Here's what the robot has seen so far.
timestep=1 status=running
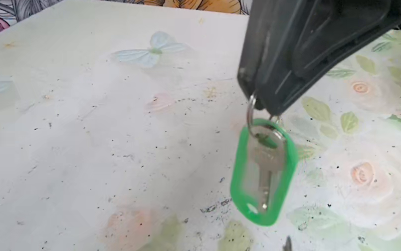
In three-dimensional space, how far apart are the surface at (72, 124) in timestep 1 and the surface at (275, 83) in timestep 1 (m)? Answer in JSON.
{"value_m": 0.405}
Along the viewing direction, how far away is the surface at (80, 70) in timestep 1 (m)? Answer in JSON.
{"value_m": 0.565}
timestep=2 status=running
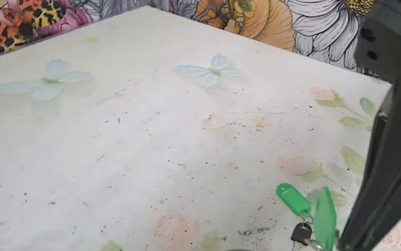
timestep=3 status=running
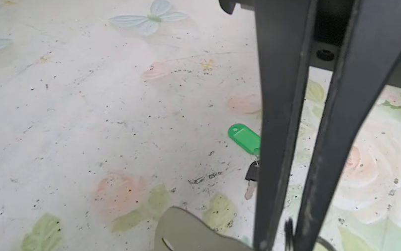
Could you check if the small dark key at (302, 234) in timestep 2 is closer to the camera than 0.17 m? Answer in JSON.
{"value": false}
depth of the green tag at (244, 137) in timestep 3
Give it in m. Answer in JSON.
{"value_m": 0.368}
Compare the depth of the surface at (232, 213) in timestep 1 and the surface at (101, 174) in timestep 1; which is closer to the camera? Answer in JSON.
{"value": "surface at (232, 213) in timestep 1"}
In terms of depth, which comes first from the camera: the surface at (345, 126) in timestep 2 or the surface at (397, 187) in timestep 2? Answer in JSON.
{"value": "surface at (397, 187) in timestep 2"}
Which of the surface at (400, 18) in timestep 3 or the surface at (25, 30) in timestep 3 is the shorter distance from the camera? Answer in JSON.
{"value": "surface at (400, 18) in timestep 3"}
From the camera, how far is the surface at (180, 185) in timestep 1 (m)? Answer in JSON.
{"value_m": 0.356}
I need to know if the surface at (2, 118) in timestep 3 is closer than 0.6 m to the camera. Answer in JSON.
{"value": true}
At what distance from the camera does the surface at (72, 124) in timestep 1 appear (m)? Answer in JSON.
{"value_m": 0.462}
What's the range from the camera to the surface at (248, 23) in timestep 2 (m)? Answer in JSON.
{"value_m": 0.811}
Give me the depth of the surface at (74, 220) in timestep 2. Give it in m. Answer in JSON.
{"value_m": 0.377}
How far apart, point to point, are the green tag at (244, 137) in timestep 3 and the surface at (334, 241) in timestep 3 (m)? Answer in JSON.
{"value_m": 0.140}
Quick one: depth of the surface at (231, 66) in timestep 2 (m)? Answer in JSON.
{"value_m": 0.630}
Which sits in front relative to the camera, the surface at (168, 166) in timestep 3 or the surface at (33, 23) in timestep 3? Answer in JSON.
{"value": "surface at (168, 166) in timestep 3"}
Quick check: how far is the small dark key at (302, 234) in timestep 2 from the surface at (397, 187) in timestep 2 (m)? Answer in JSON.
{"value_m": 0.242}
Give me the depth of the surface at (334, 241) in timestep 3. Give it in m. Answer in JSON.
{"value_m": 0.273}
